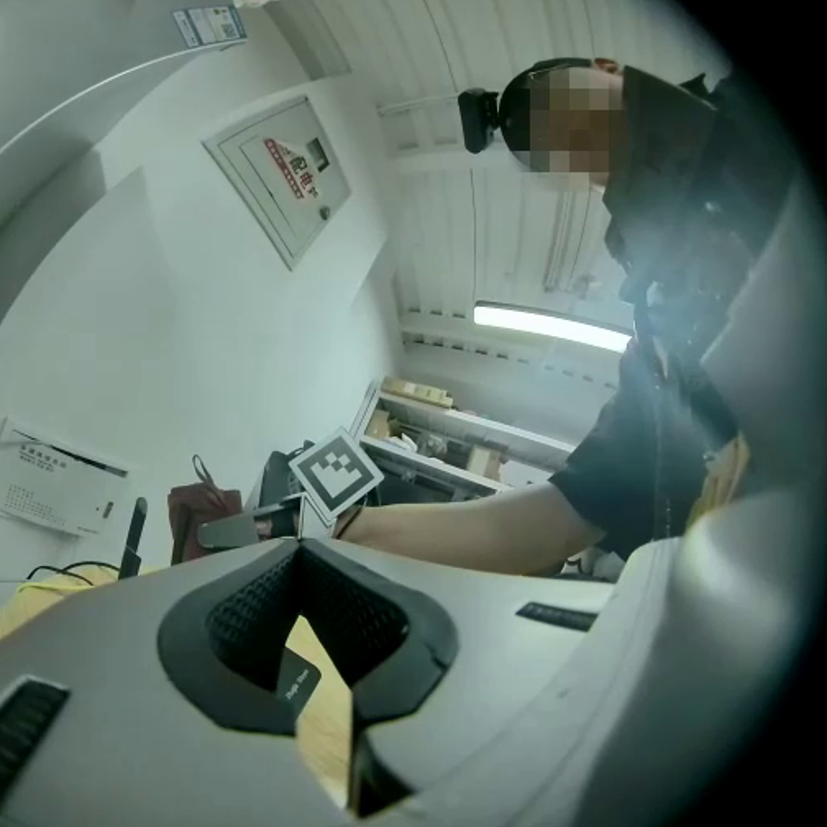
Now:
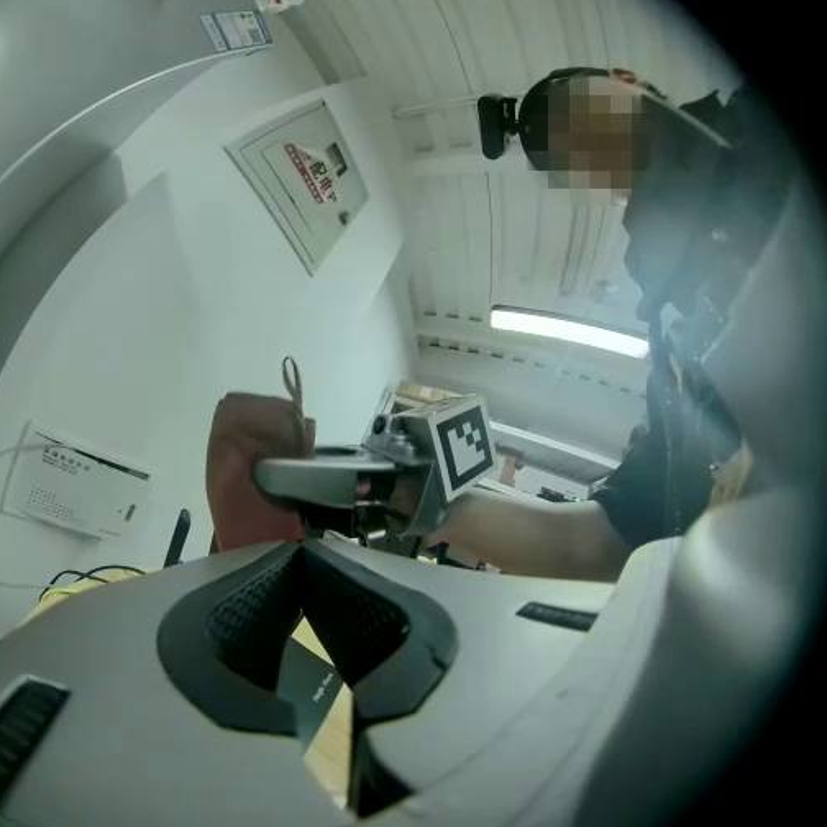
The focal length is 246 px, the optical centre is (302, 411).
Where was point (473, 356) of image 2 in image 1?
[457, 353]
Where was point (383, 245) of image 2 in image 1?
[365, 241]
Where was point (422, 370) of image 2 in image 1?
[406, 366]
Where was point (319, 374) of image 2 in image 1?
[299, 372]
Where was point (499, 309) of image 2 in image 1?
[483, 305]
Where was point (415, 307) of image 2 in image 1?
[400, 304]
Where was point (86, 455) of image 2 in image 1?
[62, 452]
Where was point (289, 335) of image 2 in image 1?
[268, 333]
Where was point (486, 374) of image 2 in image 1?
[470, 370]
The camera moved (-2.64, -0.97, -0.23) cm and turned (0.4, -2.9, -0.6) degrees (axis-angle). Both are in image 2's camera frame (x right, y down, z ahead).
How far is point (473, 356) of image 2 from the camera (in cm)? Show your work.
In image 1: (457, 353)
Lens distortion: too large to triangulate
Depth by eye ~ 241.0 cm
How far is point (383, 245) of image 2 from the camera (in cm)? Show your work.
In image 1: (365, 241)
Lens distortion: too large to triangulate
Depth by eye ~ 107.1 cm
